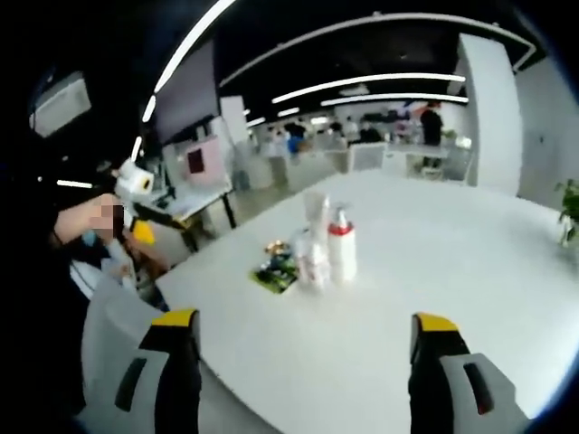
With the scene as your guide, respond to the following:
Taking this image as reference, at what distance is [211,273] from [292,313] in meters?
0.274

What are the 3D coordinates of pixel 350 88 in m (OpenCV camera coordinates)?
(1.190, -3.326, 3.644)

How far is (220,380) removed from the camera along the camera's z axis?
0.691ft

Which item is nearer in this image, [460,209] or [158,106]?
[460,209]

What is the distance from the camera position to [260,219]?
0.756 metres

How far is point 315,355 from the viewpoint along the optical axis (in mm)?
242

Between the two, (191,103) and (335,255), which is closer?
(335,255)

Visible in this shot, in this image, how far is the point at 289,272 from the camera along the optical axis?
1.401 feet

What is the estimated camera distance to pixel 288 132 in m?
4.447

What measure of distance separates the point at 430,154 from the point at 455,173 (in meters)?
0.527

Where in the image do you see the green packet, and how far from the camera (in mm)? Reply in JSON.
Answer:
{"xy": [276, 273], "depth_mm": 432}

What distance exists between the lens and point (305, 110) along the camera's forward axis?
169.13 inches

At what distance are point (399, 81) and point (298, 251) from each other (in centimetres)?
530.5

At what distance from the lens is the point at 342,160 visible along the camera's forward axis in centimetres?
258.3

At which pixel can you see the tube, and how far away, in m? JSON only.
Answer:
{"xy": [316, 215], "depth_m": 0.348}

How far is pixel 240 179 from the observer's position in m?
4.030

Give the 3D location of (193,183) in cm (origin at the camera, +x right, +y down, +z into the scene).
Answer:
(-55.5, -22.2, 86.1)

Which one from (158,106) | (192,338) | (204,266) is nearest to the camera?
(192,338)

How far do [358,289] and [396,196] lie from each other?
1.796 ft
